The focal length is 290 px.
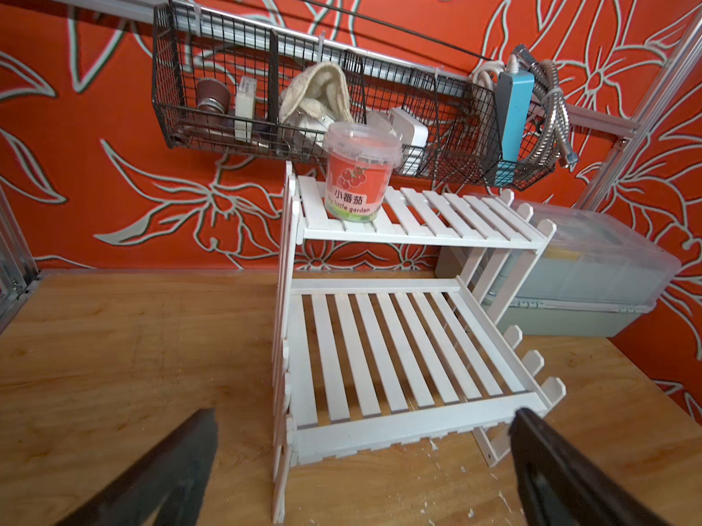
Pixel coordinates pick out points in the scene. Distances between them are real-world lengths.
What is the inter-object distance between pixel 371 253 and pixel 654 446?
58.9 cm

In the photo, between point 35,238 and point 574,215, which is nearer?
point 35,238

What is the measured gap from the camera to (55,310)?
0.467 meters

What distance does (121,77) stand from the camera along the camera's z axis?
41.8 centimetres

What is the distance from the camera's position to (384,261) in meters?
0.730

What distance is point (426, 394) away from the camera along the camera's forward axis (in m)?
0.319

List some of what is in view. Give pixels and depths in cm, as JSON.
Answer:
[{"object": "seed container", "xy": [361, 181], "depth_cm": 24.9}, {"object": "shelf", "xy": [435, 218], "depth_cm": 31.6}]

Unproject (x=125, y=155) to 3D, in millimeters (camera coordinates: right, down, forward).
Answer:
(-358, -161, 477)

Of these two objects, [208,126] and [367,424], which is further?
[208,126]

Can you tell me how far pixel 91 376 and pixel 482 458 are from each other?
1.765ft

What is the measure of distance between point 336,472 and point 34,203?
60.2 centimetres

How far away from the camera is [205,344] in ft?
1.541

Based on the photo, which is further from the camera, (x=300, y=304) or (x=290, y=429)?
(x=300, y=304)

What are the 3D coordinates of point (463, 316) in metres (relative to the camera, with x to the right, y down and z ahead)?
(0.167, 0.073, 0.432)

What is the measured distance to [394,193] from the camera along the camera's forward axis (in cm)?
34.6

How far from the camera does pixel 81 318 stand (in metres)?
0.464

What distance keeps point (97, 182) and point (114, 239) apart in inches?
4.16

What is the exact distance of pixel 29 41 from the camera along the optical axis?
377mm
